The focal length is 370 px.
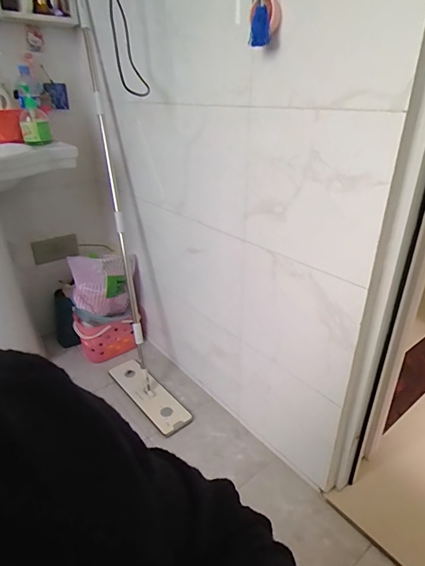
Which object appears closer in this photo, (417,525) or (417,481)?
(417,525)

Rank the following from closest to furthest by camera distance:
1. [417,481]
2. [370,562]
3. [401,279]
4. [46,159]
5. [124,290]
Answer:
[401,279], [370,562], [417,481], [46,159], [124,290]

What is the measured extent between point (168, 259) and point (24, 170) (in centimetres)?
46.3

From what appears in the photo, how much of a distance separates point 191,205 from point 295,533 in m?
0.891

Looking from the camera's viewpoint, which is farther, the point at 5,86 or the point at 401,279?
the point at 5,86

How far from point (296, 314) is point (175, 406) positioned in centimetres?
55.7

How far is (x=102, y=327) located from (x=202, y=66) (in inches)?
35.38

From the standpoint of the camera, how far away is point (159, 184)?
1142mm

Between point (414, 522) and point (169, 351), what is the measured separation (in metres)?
0.893

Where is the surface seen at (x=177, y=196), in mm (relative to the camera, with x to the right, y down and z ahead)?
(-105, -260, 1114)

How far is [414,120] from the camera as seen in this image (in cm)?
56.1

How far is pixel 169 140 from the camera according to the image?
1.069 metres

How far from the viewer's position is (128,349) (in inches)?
55.62

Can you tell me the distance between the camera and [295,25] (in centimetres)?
67.3

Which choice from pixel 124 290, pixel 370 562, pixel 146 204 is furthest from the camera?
pixel 124 290

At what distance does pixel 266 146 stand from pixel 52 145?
65.2 centimetres

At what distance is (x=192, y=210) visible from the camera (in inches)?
43.64

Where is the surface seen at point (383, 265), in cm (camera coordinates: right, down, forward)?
(30.6, -3.2, 66.8)

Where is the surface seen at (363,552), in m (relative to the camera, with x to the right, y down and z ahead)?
(0.333, 0.596, 0.822)

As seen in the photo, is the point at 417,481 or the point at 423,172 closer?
the point at 423,172

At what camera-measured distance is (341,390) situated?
81.7 centimetres

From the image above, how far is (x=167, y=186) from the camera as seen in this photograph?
112.2 cm

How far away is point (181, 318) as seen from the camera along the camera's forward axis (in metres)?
1.287
